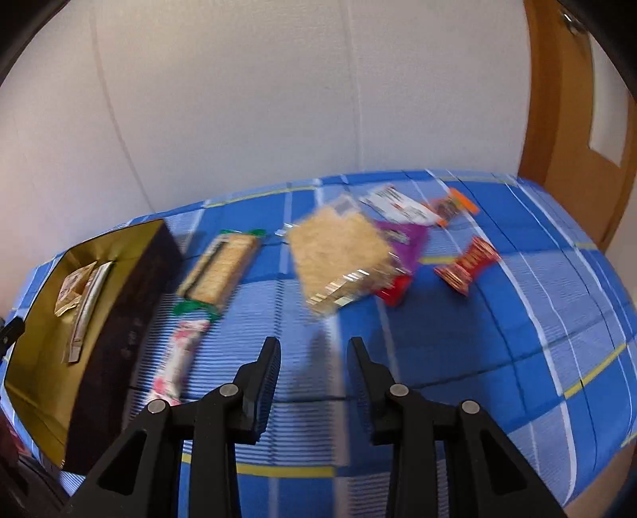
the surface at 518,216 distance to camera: 23 cm.
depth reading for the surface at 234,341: 18 cm.
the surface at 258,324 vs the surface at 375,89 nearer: The surface at 258,324.
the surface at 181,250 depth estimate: 27 cm.
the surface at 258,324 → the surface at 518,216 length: 34 cm.
